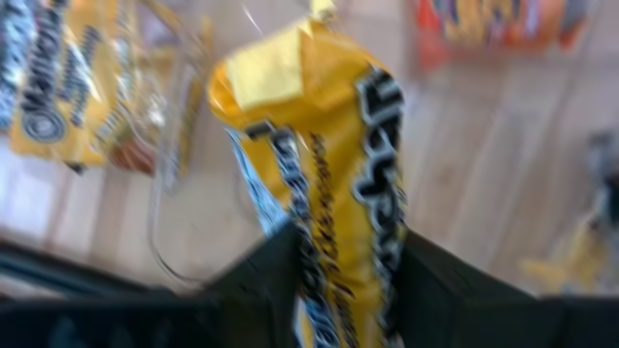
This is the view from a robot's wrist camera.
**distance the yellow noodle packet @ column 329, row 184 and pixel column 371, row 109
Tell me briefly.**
Straight line: 0.021 meters.

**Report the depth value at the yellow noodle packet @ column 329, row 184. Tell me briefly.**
About 0.079 meters from the camera.

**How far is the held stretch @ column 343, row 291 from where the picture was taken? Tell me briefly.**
0.086 meters from the camera.

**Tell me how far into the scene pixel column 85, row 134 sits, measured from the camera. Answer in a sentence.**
I'd say 0.223 meters.

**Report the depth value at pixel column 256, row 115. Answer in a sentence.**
Pixel column 256, row 115 sits about 0.078 meters away.

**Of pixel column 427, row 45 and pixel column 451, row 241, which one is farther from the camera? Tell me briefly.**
Pixel column 451, row 241.

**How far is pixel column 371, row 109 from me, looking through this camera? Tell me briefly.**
0.074 meters from the camera.

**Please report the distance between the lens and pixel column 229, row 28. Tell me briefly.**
Estimated at 0.259 meters.

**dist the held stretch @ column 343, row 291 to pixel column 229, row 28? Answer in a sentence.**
My estimate is 0.244 meters.

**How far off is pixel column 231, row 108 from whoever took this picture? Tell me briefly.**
0.079 meters.

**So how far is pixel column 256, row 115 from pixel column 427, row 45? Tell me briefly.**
Roughly 0.193 meters.

